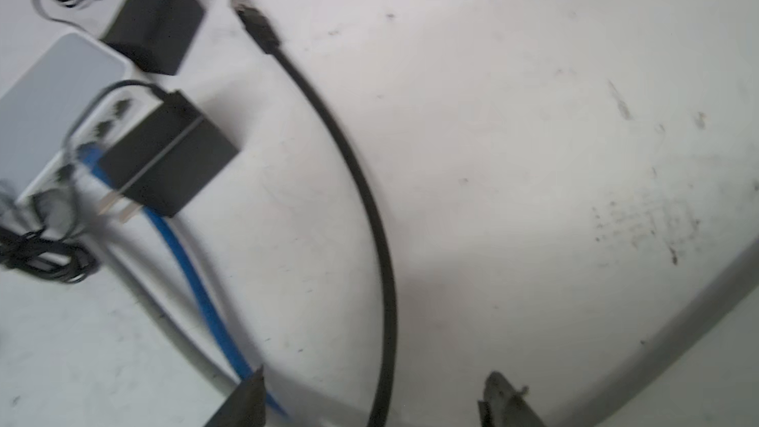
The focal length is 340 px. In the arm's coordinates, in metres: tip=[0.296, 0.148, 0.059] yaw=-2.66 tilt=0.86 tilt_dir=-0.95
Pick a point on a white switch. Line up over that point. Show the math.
White switch: pixel (35, 126)
Where the gripper would land: (389, 374)
Offset right in the picture: about -0.189 m
Offset up in the picture: about 0.115 m
Picture right, in the arm's axes = (cos(yaw), sin(yaw)) = (cos(-2.66), sin(-2.66)) = (-0.886, -0.463)
Picture up, in the arm's axes = (-sin(yaw), cos(yaw)) = (0.463, -0.886)
Move = offset right * picture right + offset up * picture up = -0.189 * (-0.886, -0.463) + 0.115 * (0.463, -0.886) = (0.221, -0.014) m
Target = tip + move = (0.296, 0.148) + (0.221, -0.014) = (0.517, 0.134) m
Length of the move = sqrt(0.221^2 + (-0.014)^2) = 0.221 m
Lined up before moving (within 0.02 m)? 0.221 >= 0.02, so no
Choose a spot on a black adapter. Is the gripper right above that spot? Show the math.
Black adapter: pixel (168, 158)
Where the gripper would land: (389, 374)
Offset right in the picture: about -0.096 m
Offset up in the picture: about 0.084 m
Picture right, in the arm's axes = (cos(yaw), sin(yaw)) = (cos(-2.66), sin(-2.66)) = (-0.886, -0.463)
Picture up, in the arm's axes = (-sin(yaw), cos(yaw)) = (0.463, -0.886)
Move = offset right * picture right + offset up * picture up = -0.096 * (-0.886, -0.463) + 0.084 * (0.463, -0.886) = (0.124, -0.030) m
Target = tip + move = (0.296, 0.148) + (0.124, -0.030) = (0.420, 0.118) m
Length of the move = sqrt(0.124^2 + (-0.030)^2) = 0.128 m
Lined up (within 0.02 m)? 0.128 >= 0.02, so no
